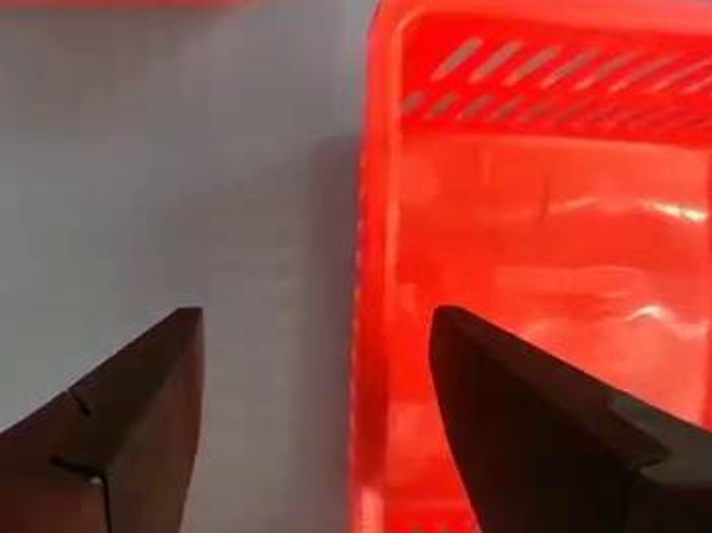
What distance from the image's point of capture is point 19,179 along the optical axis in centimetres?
13.7

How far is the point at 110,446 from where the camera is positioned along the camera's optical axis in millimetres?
63

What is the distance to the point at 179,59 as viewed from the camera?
5.59 inches

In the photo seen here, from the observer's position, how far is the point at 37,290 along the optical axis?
14.1 cm

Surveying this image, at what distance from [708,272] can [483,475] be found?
11.1cm

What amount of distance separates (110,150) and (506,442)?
10.3 cm

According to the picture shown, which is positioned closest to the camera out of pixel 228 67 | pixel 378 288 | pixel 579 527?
pixel 579 527

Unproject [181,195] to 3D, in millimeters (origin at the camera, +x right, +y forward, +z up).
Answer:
(-40, 146, 16)

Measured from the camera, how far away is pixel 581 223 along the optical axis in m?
0.165

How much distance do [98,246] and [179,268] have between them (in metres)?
0.019

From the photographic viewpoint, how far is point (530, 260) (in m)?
0.163

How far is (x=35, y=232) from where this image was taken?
0.456 feet

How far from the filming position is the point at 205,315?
151mm

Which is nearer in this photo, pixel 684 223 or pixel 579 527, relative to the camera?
pixel 579 527

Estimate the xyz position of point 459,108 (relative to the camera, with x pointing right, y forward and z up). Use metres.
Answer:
(0.021, 0.137, 0.032)

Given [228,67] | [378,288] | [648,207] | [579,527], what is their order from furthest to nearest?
1. [648,207]
2. [228,67]
3. [378,288]
4. [579,527]

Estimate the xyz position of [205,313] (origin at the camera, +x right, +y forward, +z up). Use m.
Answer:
(-0.035, 0.151, -0.011)

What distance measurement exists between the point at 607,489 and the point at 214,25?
0.395 feet

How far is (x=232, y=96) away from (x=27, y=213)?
0.052 meters

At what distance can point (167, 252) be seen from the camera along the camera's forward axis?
14.7 centimetres

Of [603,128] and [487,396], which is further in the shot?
[603,128]

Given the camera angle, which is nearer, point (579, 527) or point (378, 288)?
point (579, 527)

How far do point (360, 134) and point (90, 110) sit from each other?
0.061 metres
